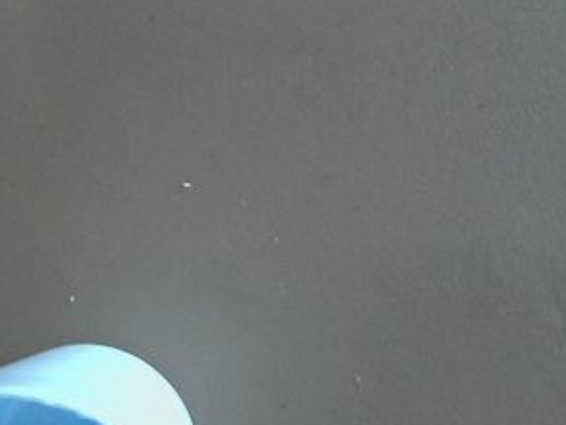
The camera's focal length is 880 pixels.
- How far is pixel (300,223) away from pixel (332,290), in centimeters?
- 1.9cm or so.
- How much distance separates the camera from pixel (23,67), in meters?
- Close to 0.226m.
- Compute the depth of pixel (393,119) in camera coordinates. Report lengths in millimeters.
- 231mm, roughly.
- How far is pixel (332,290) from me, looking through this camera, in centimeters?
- The depth is 23.4cm.
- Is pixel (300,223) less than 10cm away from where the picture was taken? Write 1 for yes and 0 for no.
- 0
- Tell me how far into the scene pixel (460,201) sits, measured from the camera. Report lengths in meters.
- 0.234m from the camera.
